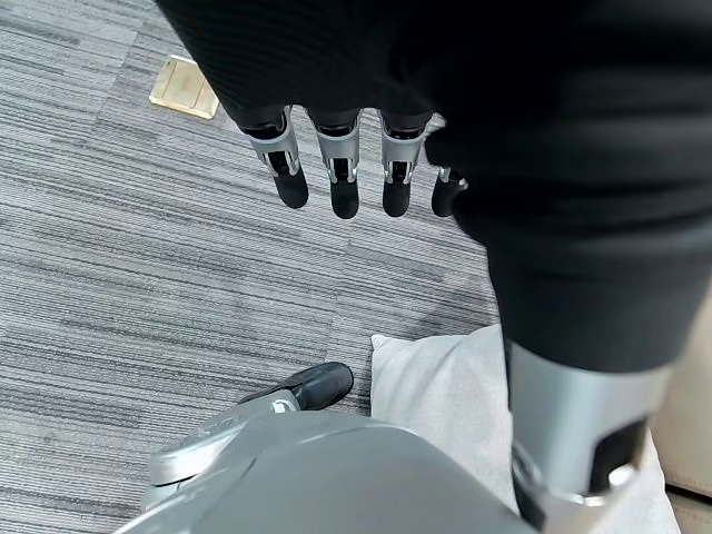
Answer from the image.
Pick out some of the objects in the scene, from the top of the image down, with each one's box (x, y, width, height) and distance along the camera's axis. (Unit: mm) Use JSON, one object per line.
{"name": "brass floor socket cover", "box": [149, 56, 70, 63], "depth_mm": 603}
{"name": "light gray pillow", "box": [370, 325, 310, 209], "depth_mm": 425}

